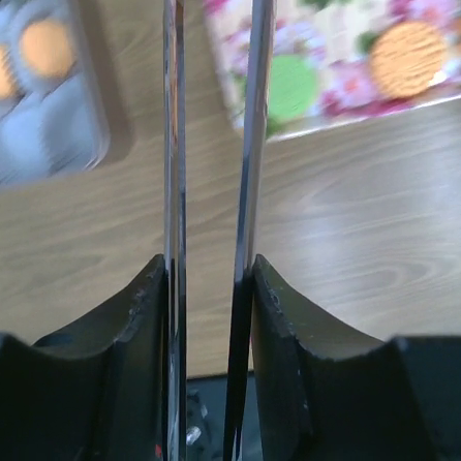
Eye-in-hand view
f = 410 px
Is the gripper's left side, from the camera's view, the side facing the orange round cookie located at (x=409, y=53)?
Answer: No
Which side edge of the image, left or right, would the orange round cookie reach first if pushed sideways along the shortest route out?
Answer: Right
